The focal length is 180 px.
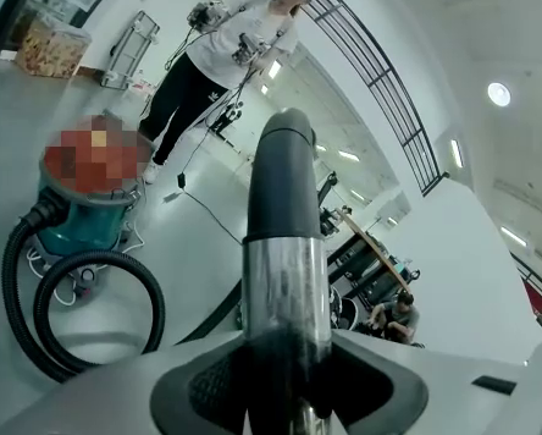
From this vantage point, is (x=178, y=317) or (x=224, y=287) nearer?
(x=178, y=317)

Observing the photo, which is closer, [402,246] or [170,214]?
[170,214]

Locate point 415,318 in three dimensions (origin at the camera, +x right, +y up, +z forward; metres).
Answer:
(1.739, -1.180, 1.624)

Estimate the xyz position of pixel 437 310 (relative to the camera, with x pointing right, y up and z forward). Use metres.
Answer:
(2.997, -1.614, 2.288)

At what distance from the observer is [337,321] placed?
81.0cm

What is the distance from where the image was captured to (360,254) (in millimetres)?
1313

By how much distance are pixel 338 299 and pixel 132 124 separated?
2.541 metres

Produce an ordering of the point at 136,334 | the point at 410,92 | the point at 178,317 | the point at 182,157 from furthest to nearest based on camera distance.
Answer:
the point at 410,92 > the point at 182,157 > the point at 178,317 > the point at 136,334

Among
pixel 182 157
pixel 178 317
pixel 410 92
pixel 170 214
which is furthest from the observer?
pixel 410 92

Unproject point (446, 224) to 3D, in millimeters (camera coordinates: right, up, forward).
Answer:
(3837, -38, 3061)

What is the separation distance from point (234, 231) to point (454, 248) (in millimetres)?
4150

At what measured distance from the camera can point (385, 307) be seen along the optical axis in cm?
201.8

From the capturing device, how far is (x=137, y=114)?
203.5cm

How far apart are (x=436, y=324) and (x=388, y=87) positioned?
4.643 m

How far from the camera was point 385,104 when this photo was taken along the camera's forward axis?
3.106m

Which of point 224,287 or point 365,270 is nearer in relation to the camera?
point 224,287

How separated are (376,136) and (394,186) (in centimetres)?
136.5

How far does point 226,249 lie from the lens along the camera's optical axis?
1283 mm

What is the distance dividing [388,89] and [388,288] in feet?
12.913

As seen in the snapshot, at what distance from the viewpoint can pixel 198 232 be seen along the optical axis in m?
1.192

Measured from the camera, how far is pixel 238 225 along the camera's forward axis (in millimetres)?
1757

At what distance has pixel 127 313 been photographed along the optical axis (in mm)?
505

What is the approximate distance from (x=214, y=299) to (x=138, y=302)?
1.212 ft
